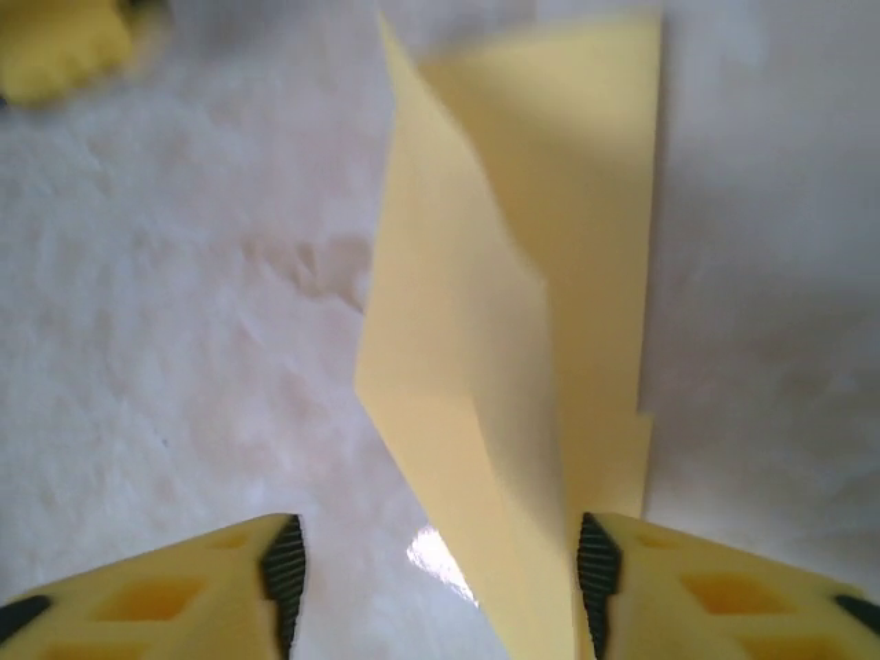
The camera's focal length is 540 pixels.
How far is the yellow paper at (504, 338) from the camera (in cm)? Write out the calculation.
True size ≈ 18.1 cm
Edge pixels: (497, 631), (513, 33)
Apparent size = √((513 - 497)² + (631 - 33)²) = 598 px
Distance from the camera = focal length × true size / apparent size = 540 × 18.1 / 598 = 16.3 cm
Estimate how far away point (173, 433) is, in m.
0.253
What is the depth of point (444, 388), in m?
0.172
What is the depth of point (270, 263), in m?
0.226
